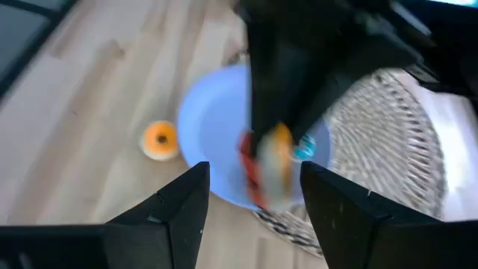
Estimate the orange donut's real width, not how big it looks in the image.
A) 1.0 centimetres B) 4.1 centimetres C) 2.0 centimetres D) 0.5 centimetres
B)
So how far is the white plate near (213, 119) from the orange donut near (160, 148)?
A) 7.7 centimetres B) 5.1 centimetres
A)
